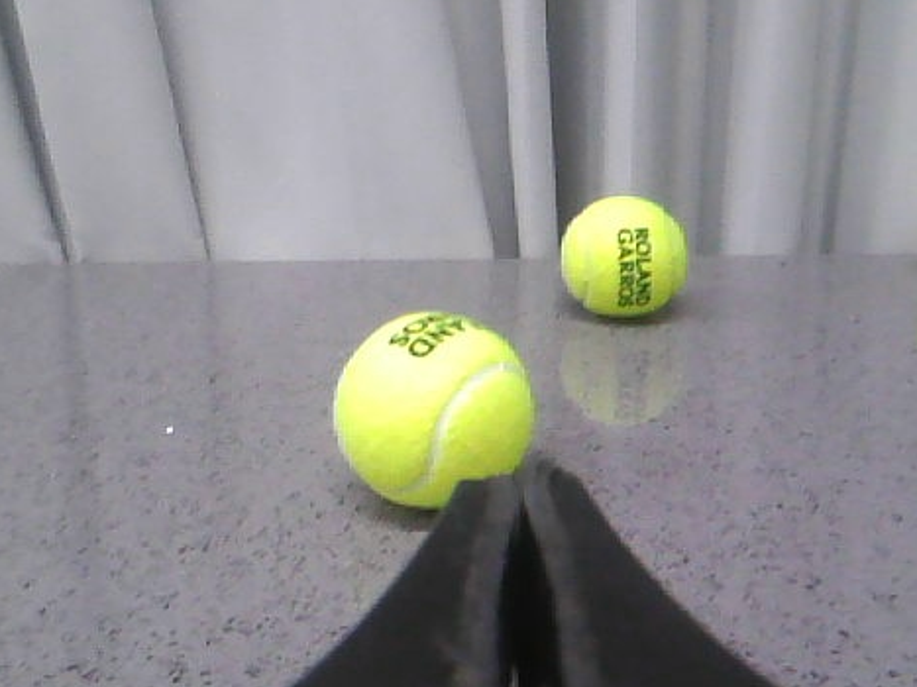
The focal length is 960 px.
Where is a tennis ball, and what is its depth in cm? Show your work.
Location: (432, 409)
Endpoints: (341, 448), (521, 361)
Apparent span = √((521 - 341)² + (448 - 361)²) = 200 px
Actual span ≈ 6.8 cm
Depth = focal length · actual span / apparent span = 960 · 6.8 / 200 = 32.6 cm
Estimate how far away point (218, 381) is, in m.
0.465
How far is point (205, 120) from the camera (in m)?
0.647
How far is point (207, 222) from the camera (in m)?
0.673
